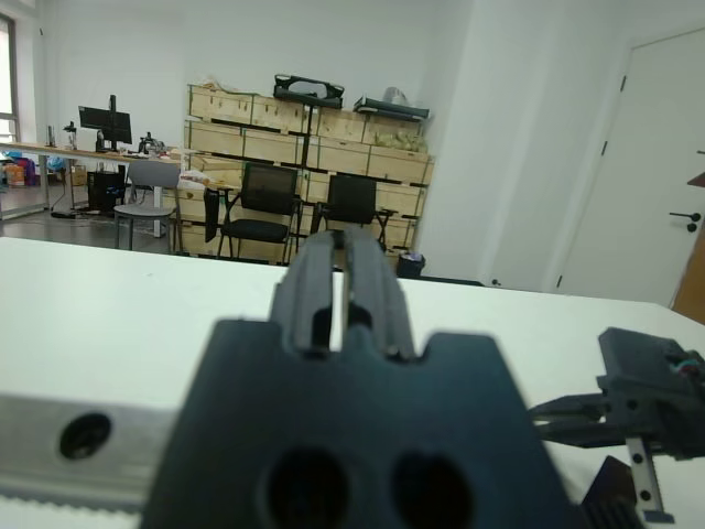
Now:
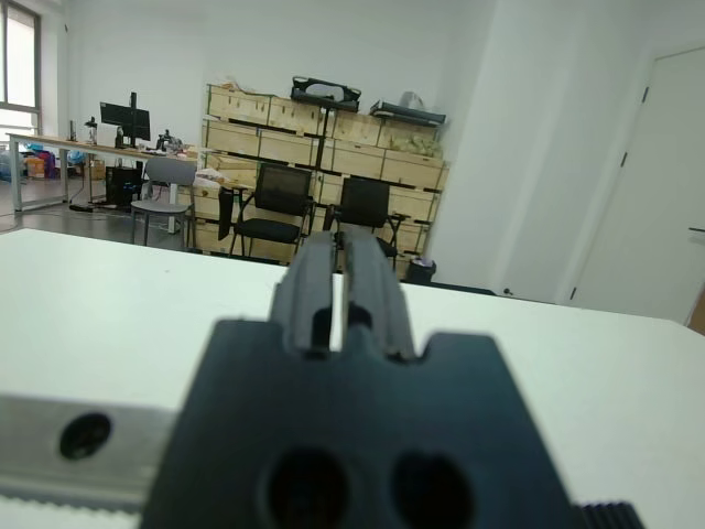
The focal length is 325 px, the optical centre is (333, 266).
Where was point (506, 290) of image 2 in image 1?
[494, 281]
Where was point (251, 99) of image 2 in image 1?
[233, 99]
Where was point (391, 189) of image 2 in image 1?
[378, 184]
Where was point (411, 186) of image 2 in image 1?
[397, 182]
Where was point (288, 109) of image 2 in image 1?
[271, 108]
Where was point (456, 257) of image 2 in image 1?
[444, 250]
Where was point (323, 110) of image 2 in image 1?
[306, 108]
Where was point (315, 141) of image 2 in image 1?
[300, 139]
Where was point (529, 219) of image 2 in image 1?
[514, 210]
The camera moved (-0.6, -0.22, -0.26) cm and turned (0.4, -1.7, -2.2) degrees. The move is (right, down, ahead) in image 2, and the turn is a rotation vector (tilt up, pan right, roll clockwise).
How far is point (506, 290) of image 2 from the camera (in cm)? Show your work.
Match in image 1: (494, 281)
Lens distortion: small
Without the rotation = (494, 281) rotated by (-0.4, 1.7, 2.2) degrees = (506, 290)
Shift in x = 506 - 506 = 0 px, too small to triangulate
Depth by eye ≈ 279.7 cm
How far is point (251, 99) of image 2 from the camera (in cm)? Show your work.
Match in image 1: (233, 99)
Lens distortion: small
Without the rotation = (233, 99) rotated by (-0.4, 1.7, 2.2) degrees = (250, 100)
Shift in x = 250 - 251 = -1 px, too small to triangulate
Depth by eye ≈ 281.6 cm
